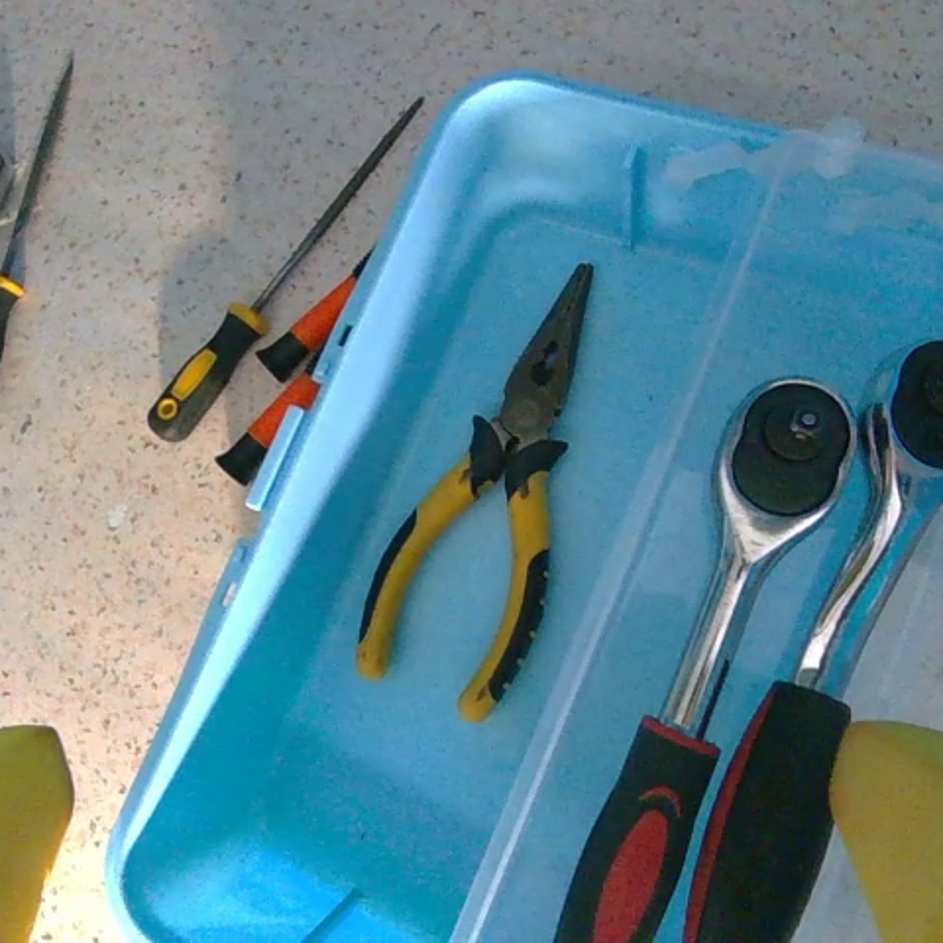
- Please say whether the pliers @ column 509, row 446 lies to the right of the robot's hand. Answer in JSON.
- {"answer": true}
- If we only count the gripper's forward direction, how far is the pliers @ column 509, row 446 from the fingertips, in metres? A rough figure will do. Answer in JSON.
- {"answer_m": 0.17}
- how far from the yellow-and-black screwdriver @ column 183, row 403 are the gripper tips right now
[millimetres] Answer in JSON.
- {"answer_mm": 234}
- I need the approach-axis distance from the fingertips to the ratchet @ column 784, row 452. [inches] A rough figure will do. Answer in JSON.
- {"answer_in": 3}
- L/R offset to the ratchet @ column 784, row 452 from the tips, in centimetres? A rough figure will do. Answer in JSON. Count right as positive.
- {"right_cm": 7}
